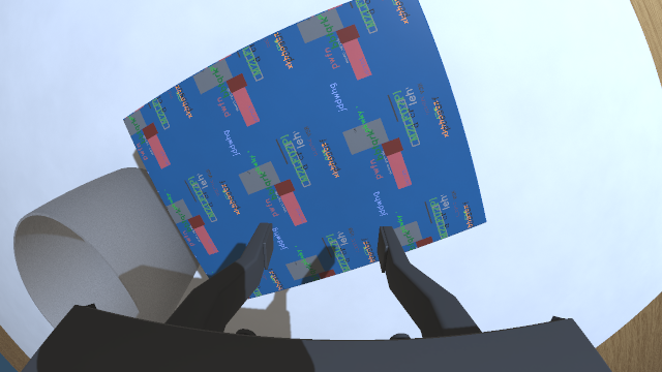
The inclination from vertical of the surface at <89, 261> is 3 degrees.
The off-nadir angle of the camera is 20 degrees.
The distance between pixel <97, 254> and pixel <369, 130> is 27.6 cm.
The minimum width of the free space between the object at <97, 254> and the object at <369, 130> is 1.2 cm.
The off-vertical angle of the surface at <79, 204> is 1 degree.
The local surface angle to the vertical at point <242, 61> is 90 degrees.
